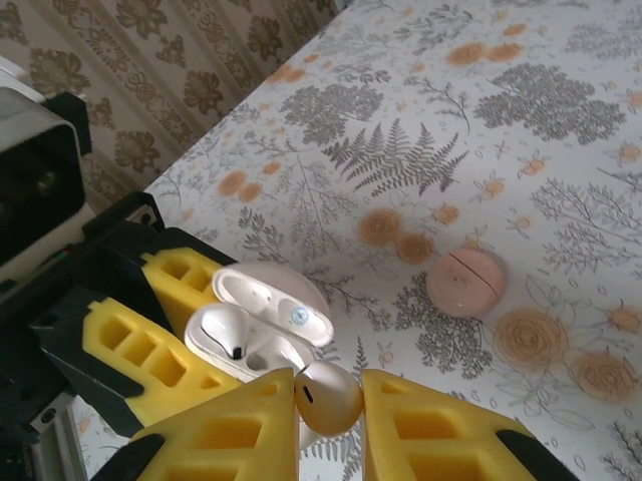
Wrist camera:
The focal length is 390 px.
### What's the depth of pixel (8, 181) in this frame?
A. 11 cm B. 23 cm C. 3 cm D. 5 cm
A.

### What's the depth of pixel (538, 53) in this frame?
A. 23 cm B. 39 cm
B.

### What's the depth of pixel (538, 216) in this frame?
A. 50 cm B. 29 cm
B.

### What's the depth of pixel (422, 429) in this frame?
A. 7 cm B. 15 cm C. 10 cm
A.

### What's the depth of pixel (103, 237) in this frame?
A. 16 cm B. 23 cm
A.

